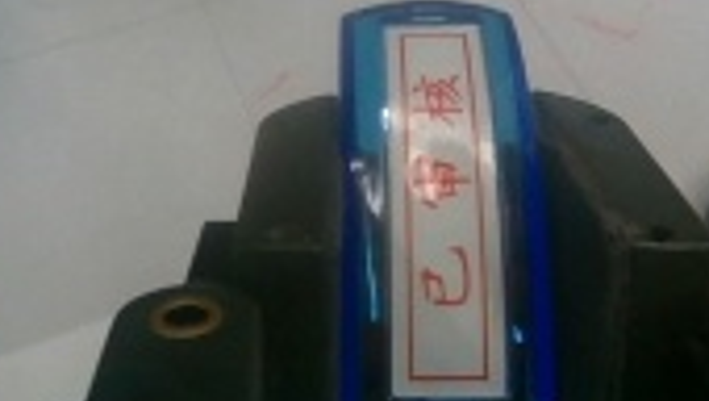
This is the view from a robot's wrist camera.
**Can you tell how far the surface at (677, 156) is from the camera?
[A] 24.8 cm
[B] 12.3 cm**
[A] 24.8 cm

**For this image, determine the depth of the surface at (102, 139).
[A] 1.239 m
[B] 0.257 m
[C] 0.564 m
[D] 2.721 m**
[B] 0.257 m

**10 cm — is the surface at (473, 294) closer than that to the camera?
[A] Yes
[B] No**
[A] Yes

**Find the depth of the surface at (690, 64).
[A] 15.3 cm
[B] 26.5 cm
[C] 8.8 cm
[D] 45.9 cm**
[B] 26.5 cm

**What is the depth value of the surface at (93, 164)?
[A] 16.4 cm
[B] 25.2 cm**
[B] 25.2 cm

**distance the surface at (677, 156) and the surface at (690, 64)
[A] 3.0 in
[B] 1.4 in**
[B] 1.4 in

